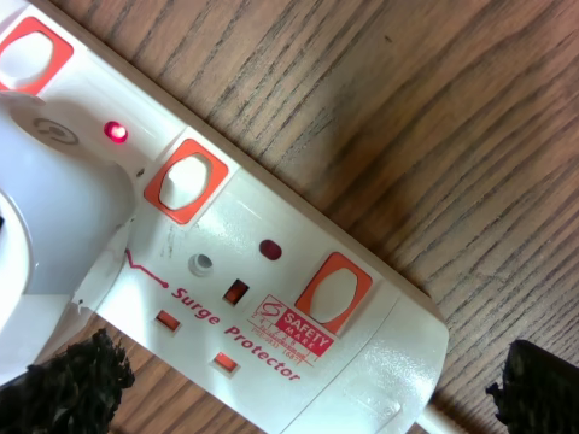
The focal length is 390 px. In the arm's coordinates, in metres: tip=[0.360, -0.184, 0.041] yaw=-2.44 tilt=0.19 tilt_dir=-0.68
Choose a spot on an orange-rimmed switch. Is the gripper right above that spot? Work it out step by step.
Orange-rimmed switch: at (339, 285)
Going straight down, the gripper lands at: (318, 312)
Offset right in the picture ≈ 0.006 m
Offset up in the picture ≈ 0.008 m
Picture right, in the arm's axes = (cos(yaw), sin(yaw)) = (cos(-2.44), sin(-2.44)) = (-0.764, -0.645)
Picture up, in the arm's axes = (-sin(yaw), cos(yaw)) = (0.645, -0.764)
Move = offset right × picture right + offset up × picture up = 0.006 × (-0.764, -0.645) + 0.008 × (0.645, -0.764) = (0.001, -0.010) m
New position = tip + move = (0.360, -0.184) + (0.001, -0.010) = (0.361, -0.194) m
Distance to move = √(0.001² + (-0.010)²) = 0.010 m
Lined up (within 0.02 m)? 0.010 < 0.02, so yes
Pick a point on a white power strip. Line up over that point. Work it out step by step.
White power strip: at (251, 294)
Going straight down, the gripper lands at: (318, 312)
Offset right in the picture ≈ -0.021 m
Offset up in the picture ≈ 0.005 m
Picture right, in the arm's axes = (cos(yaw), sin(yaw)) = (cos(-2.44), sin(-2.44)) = (-0.764, -0.645)
Picture up, in the arm's axes = (-sin(yaw), cos(yaw)) = (0.645, -0.764)
Move = offset right × picture right + offset up × picture up = -0.021 × (-0.764, -0.645) + 0.005 × (0.645, -0.764) = (0.019, 0.010) m
New position = tip + move = (0.360, -0.184) + (0.019, 0.010) = (0.379, -0.174) m
Distance to move = √(0.019² + 0.010²) = 0.021 m
Already lined up (within 0.02 m)? 0.021 ≥ 0.02, so no
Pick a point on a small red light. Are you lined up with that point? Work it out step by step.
Small red light: at (117, 133)
Going straight down, the gripper lands at: (318, 312)
Offset right in the picture ≈ -0.058 m
Offset up in the picture ≈ 0.053 m
Picture right, in the arm's axes = (cos(yaw), sin(yaw)) = (cos(-2.44), sin(-2.44)) = (-0.764, -0.645)
Picture up, in the arm's axes = (-sin(yaw), cos(yaw)) = (0.645, -0.764)
Move = offset right × picture right + offset up × picture up = -0.058 × (-0.764, -0.645) + 0.053 × (0.645, -0.764) = (0.078, -0.003) m
New position = tip + move = (0.360, -0.184) + (0.078, -0.003) = (0.438, -0.187) m
Distance to move = √(0.078² + (-0.003)²) = 0.078 m
Lined up (within 0.02 m)? 0.078 ≥ 0.02, so no
